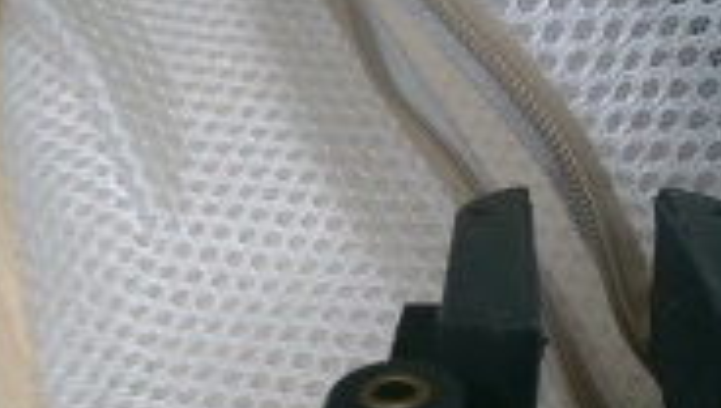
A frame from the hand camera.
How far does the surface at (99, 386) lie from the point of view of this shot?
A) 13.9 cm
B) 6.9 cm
A
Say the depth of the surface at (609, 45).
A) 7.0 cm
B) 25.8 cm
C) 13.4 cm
C
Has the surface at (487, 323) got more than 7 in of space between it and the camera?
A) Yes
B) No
B
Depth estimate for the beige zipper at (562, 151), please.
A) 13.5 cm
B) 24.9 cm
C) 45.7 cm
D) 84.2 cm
A
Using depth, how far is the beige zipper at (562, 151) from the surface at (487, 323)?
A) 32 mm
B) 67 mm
B
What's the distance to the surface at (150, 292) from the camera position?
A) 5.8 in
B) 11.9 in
A
